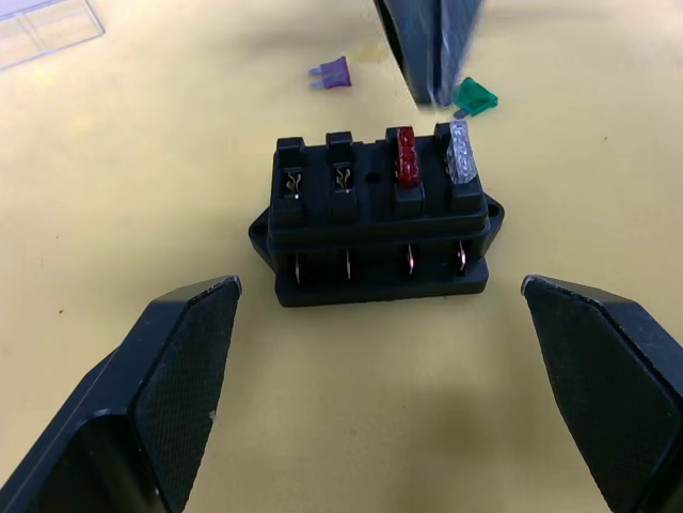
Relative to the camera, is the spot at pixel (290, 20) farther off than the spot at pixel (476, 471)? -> yes
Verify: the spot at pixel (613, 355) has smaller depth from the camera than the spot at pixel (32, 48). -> yes
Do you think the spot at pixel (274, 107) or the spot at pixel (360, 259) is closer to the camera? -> the spot at pixel (360, 259)
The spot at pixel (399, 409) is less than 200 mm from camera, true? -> yes
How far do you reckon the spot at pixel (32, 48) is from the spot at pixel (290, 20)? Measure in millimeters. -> about 139 mm
